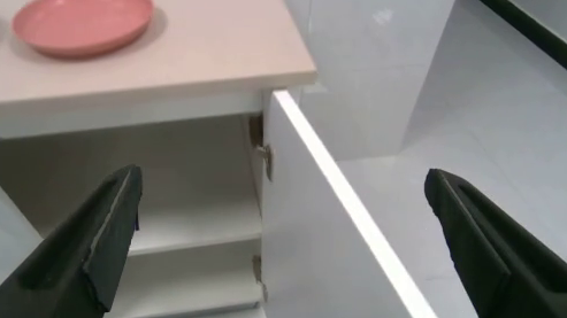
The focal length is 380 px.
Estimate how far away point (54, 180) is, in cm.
77.2
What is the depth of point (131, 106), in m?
0.440
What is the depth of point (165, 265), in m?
0.945
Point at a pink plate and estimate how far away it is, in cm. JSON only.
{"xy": [82, 21], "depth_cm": 47.2}
